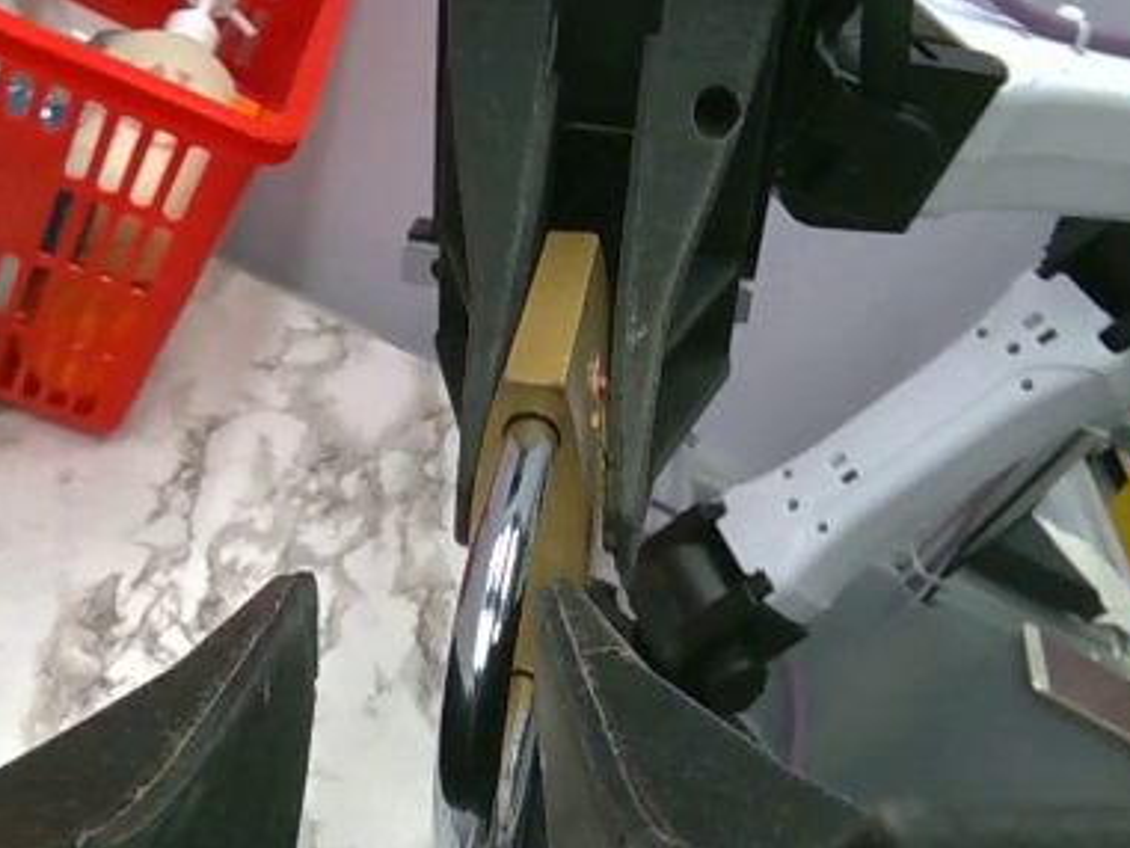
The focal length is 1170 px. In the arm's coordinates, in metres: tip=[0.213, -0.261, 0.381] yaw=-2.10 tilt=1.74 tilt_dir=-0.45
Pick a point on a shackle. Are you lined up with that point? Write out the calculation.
Shackle: pixel (493, 582)
Where the gripper would land if it went straight down: (420, 608)
Offset right in the picture: about 0.005 m
Offset up in the picture: about -0.001 m
Picture right, in the arm's axes = (cos(yaw), sin(yaw)) = (cos(-2.10), sin(-2.10)) = (-0.505, -0.863)
Picture up, in the arm's axes = (-sin(yaw), cos(yaw)) = (0.863, -0.505)
Move = offset right * picture right + offset up * picture up = 0.005 * (-0.505, -0.863) + (-0.001) * (0.863, -0.505) = (-0.003, -0.004) m
New position = tip + move = (0.213, -0.261) + (-0.003, -0.004) = (0.210, -0.265) m
Length of the move = sqrt((-0.003)^2 + (-0.004)^2) = 0.005 m
Lined up (within 0.02 m)? 0.005 < 0.02, so yes
